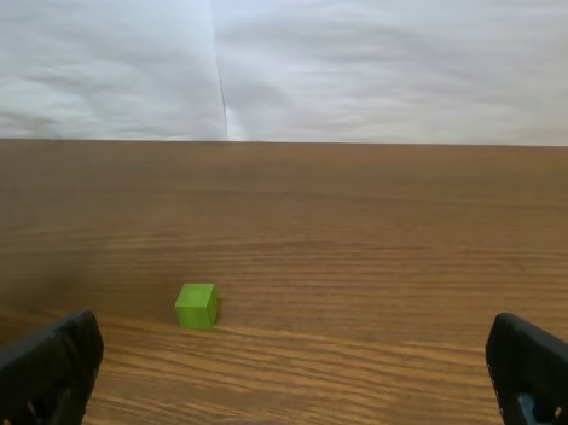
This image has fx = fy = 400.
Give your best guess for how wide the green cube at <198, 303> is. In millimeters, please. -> 33 millimeters
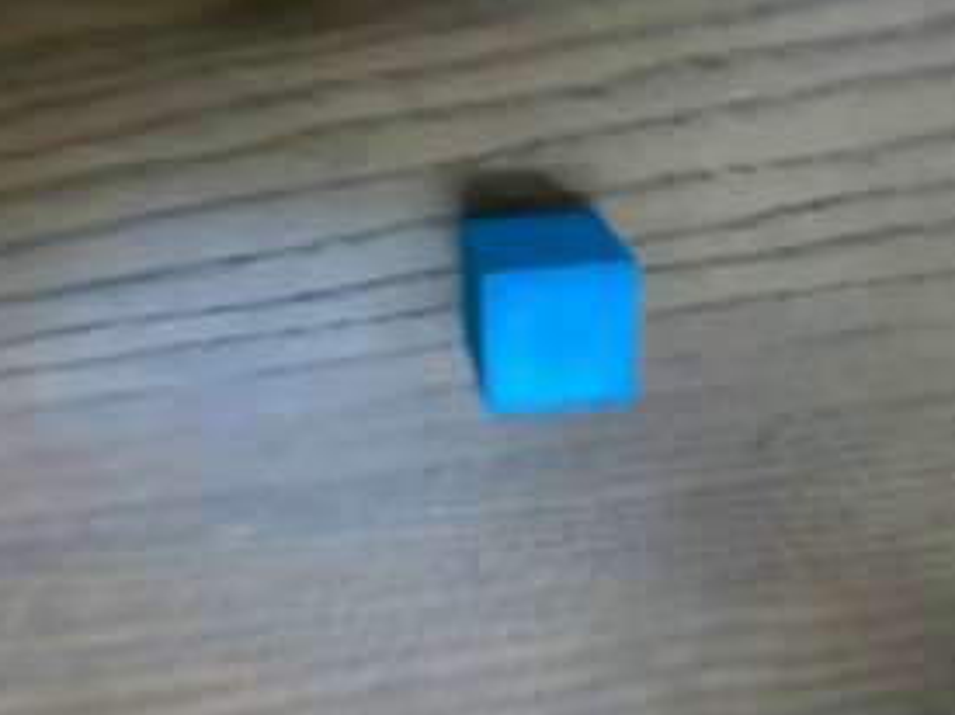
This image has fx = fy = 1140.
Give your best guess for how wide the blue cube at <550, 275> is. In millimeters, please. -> 29 millimeters
